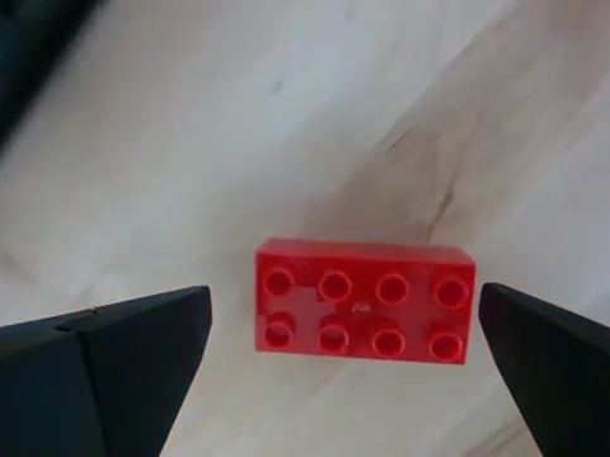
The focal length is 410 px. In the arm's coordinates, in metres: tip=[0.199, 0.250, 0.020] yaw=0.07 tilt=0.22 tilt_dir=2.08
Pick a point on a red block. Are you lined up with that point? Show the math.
Red block: pixel (359, 300)
Where the gripper would land: (345, 300)
Error right in the picture ~ 0.004 m
Error up in the picture ~ 0.000 m
Picture right, in the arm's axes = (cos(yaw), sin(yaw)) = (cos(0.07), sin(0.07)) = (0.998, 0.070)
Picture up, in the arm's axes = (-sin(yaw), cos(yaw)) = (-0.070, 0.998)
Move = error right * picture right + error up * picture up = 0.004 * (0.998, 0.070) + 0.000 * (-0.070, 0.998) = (0.004, 0.000) m
New position = tip + move = (0.199, 0.250) + (0.004, 0.000) = (0.203, 0.250) m
Distance to move = sqrt(0.004**2 + 0.000**2) = 0.004 m
Lined up (within 0.02 m)? 0.004 < 0.02, so yes
